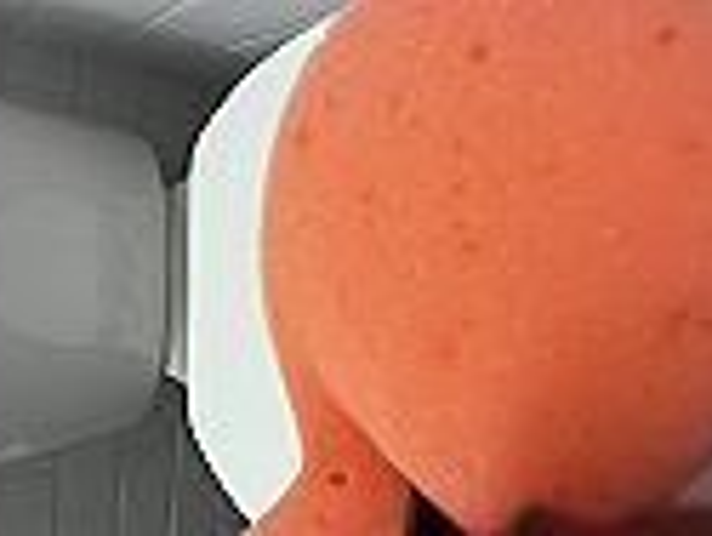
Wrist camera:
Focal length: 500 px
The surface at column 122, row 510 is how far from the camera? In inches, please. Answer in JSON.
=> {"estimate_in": 29.4}
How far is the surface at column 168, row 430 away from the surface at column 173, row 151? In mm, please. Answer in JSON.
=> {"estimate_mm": 421}
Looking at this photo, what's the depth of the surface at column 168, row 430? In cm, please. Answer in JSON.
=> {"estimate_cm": 77.5}
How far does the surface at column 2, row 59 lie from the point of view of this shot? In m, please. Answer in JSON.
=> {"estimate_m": 0.584}
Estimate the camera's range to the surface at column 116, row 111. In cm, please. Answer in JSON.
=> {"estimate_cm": 66.8}
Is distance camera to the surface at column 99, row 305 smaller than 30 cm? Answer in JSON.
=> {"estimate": false}
